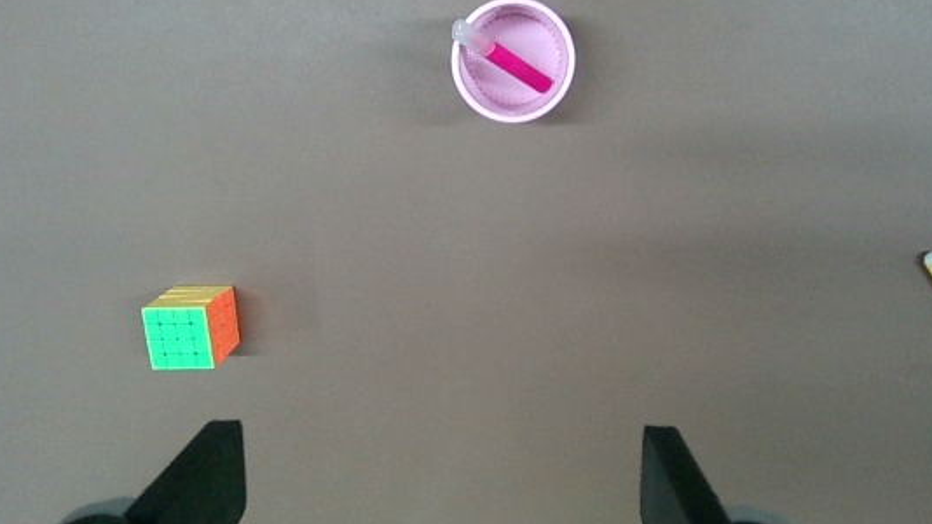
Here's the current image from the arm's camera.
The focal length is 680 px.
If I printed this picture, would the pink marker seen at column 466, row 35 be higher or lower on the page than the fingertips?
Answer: Higher.
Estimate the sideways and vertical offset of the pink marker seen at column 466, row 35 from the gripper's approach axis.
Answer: 0.003 metres left, 0.157 metres up.
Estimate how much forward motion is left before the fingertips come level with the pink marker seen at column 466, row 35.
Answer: 0.331 metres forward.
